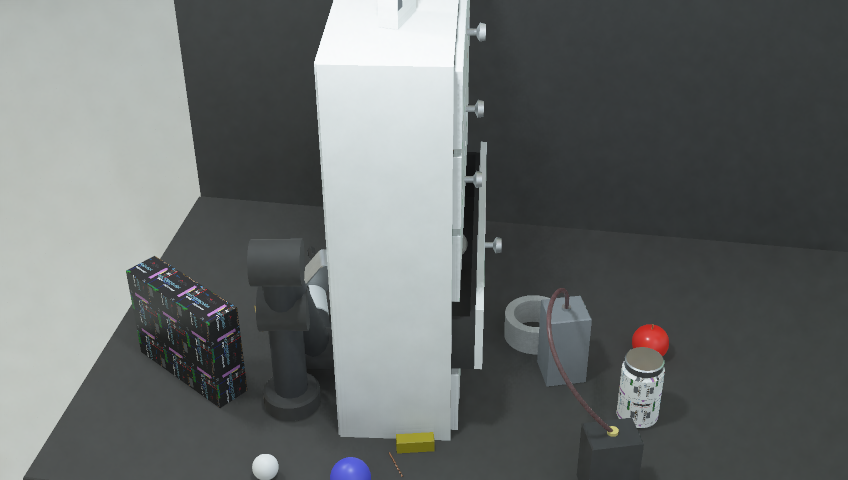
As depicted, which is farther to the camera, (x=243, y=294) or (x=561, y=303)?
(x=243, y=294)

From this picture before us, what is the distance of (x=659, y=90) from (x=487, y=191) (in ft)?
1.337

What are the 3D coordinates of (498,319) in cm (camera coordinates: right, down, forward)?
(13.5, 14.4, 204.7)

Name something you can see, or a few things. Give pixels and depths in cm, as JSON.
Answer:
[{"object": "block", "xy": [415, 442], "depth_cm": 175.8}, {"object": "jar", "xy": [641, 386], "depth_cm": 175.6}]

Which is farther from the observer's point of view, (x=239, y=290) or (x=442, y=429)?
(x=239, y=290)

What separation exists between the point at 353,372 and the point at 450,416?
0.559 feet

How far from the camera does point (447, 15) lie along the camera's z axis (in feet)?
5.133

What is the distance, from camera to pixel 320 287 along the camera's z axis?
6.508 feet

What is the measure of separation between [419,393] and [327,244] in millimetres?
299

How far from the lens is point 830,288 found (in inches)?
83.36

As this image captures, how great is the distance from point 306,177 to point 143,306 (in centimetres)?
58.3

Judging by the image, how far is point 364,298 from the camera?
5.389 ft

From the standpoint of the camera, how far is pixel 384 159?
59.44 inches

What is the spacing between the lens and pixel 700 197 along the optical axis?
224.2 centimetres

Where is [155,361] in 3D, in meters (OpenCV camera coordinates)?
(-0.463, 0.209, 1.952)

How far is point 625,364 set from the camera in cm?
176.6

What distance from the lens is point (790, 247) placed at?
2.230m

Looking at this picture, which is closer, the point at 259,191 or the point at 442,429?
the point at 442,429
